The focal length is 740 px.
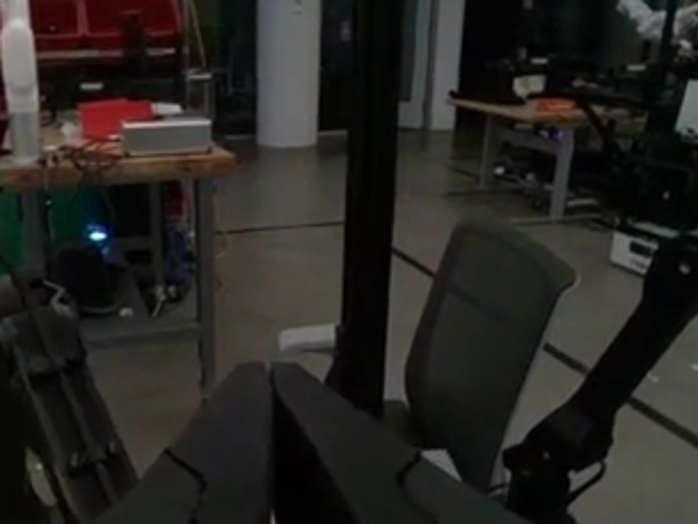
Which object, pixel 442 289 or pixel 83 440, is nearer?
pixel 83 440

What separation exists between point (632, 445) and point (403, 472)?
10.070 ft

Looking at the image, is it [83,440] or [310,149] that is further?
[310,149]

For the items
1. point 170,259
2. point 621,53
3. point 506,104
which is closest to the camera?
point 170,259

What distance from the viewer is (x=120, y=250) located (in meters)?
3.372

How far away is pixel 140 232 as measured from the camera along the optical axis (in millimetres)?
3464

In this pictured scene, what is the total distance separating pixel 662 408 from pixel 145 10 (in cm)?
322.2

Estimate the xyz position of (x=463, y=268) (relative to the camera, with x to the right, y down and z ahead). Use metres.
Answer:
(0.243, 0.016, 1.710)

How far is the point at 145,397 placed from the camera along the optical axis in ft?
9.386

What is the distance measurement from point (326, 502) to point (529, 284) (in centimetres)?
143.0

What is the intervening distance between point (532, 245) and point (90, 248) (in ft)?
7.049

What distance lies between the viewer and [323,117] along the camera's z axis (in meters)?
6.569

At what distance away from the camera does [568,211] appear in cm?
527.7

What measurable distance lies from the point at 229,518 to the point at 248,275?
426.3 cm

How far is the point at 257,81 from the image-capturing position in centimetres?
616.0

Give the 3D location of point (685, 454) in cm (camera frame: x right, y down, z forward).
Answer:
(116.9, 68.4, 285.5)

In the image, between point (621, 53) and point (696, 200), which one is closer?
point (696, 200)

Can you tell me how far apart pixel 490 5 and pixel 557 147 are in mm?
1580

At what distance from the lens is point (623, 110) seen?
4.514 meters

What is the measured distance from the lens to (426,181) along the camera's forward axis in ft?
19.501

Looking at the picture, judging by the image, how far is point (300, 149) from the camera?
649.8 centimetres

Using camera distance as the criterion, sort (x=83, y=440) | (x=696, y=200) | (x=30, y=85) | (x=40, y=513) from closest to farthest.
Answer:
(x=83, y=440)
(x=40, y=513)
(x=30, y=85)
(x=696, y=200)

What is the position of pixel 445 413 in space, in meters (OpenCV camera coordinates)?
(0.195, 0.321, 1.625)
